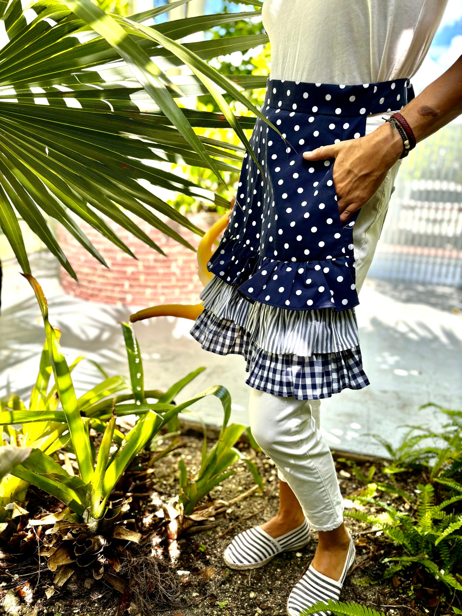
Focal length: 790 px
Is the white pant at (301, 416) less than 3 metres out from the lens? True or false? true
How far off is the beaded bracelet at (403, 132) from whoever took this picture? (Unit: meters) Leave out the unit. 1.23
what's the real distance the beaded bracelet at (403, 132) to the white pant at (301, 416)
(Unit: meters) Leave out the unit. 0.51
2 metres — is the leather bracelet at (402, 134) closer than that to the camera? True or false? true
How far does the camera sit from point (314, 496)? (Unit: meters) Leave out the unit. 1.42
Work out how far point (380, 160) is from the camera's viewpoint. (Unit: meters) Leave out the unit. 1.24
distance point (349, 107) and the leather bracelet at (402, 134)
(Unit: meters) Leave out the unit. 0.10
